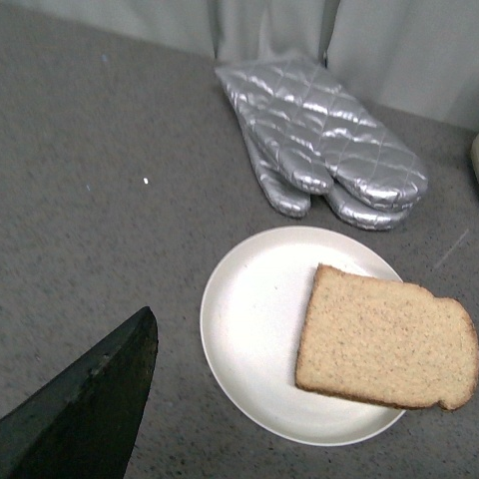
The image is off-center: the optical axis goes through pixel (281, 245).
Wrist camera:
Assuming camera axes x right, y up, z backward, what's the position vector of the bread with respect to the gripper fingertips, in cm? (7.3, -6.0, -21.6)
